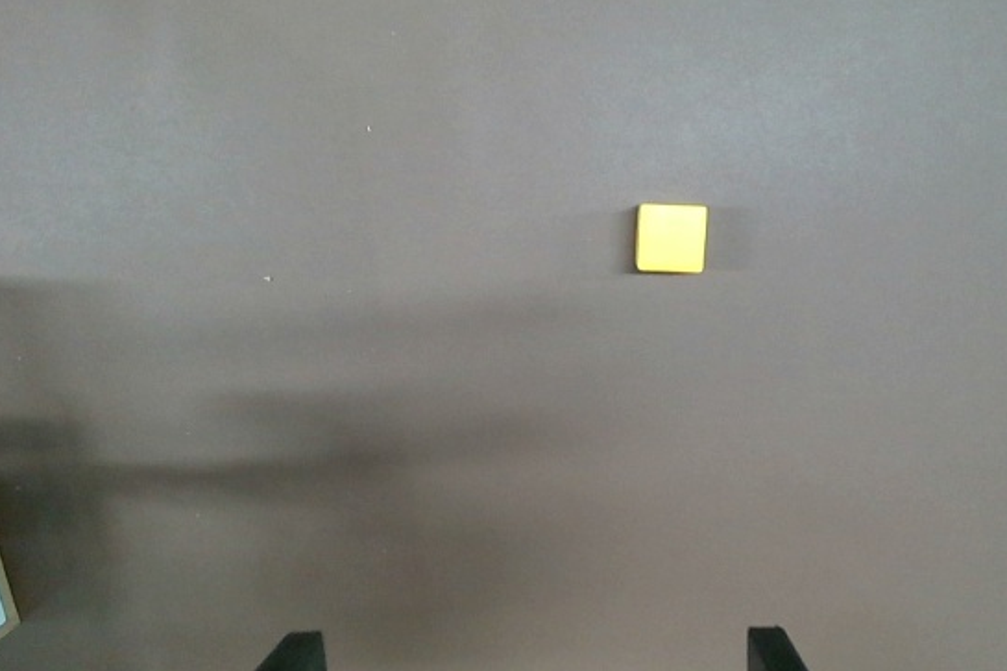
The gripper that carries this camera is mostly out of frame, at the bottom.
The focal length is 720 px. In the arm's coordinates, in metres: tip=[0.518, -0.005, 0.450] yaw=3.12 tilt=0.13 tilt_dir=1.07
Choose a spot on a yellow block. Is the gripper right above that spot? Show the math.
Yellow block: at (673, 230)
Spot straight below the gripper: (600, 325)
Gap right in the picture ~ 0.057 m
Gap up in the picture ~ 0.079 m
Picture right, in the arm's axes = (cos(yaw), sin(yaw)) = (cos(3.12), sin(3.12)) = (-1.000, 0.022)
Picture up, in the arm's axes = (-sin(yaw), cos(yaw)) = (-0.022, -1.000)
Move = gap right * picture right + gap up * picture up = 0.057 * (-1.000, 0.022) + 0.079 * (-0.022, -1.000) = (-0.059, -0.078) m
Target = tip + move = (0.518, -0.005) + (-0.059, -0.078) = (0.459, -0.083) m
Length of the move = sqrt((-0.059)**2 + (-0.078)**2) = 0.098 m
Lined up (within 0.02 m)? 0.098 >= 0.02, so no
